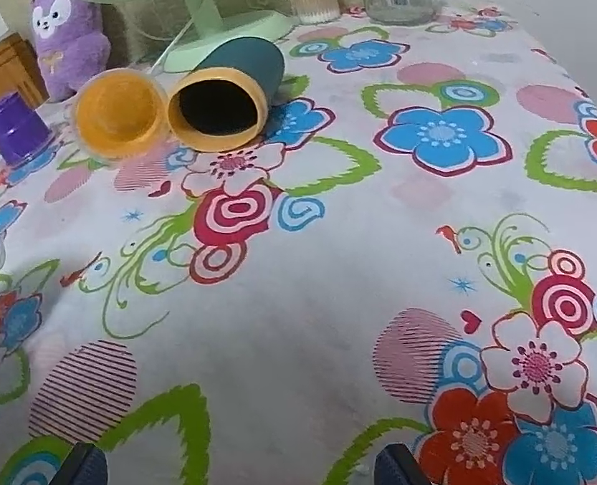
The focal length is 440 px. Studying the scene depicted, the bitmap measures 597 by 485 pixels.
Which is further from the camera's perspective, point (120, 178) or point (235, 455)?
point (120, 178)

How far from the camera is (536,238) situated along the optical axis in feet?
0.577

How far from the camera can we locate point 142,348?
17.9 centimetres

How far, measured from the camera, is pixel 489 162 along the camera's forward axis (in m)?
0.222

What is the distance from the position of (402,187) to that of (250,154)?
0.109 m

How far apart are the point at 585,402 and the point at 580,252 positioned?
72 mm

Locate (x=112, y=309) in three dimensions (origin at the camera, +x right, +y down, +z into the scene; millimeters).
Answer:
(-92, 31, 204)

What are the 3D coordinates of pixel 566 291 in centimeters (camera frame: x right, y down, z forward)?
(10.8, 1.4, 15.3)

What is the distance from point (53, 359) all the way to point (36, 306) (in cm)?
5.2

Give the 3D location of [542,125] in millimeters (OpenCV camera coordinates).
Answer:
(155, -82, 245)

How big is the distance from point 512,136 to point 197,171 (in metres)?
0.199

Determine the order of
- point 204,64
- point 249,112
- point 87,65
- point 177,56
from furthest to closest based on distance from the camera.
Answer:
point 87,65 → point 177,56 → point 249,112 → point 204,64

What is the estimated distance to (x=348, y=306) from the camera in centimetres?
17.1

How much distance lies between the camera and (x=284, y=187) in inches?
9.61

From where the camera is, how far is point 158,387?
16.2 centimetres

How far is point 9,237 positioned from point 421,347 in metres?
0.319

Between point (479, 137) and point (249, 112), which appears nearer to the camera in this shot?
point (479, 137)

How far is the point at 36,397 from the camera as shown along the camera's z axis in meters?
0.171

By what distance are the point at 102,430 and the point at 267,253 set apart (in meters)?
0.107

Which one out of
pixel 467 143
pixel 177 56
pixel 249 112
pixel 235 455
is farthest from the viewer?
pixel 177 56

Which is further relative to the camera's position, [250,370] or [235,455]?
[250,370]

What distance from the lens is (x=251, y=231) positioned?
0.720ft

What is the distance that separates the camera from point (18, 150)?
41.9 cm
